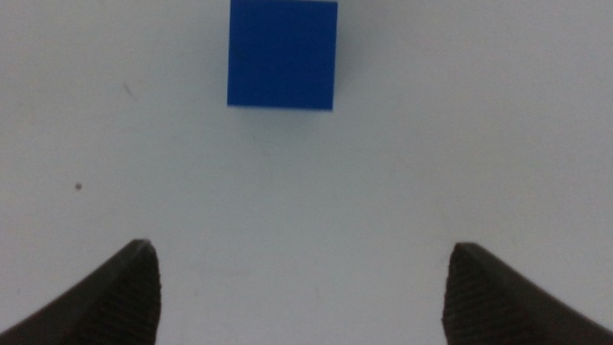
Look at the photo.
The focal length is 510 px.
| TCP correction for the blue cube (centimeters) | left 0.3, then up 3.3 |
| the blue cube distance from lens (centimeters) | 23.4 |
